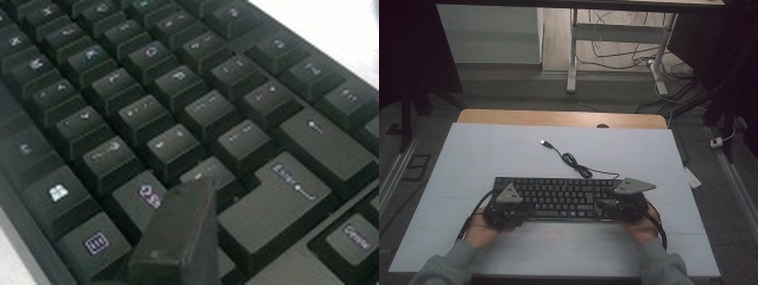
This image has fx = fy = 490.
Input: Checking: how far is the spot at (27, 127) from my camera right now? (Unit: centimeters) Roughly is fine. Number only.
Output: 18
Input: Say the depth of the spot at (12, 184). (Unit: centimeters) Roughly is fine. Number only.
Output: 17
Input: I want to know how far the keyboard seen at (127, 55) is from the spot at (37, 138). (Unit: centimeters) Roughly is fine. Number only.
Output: 5
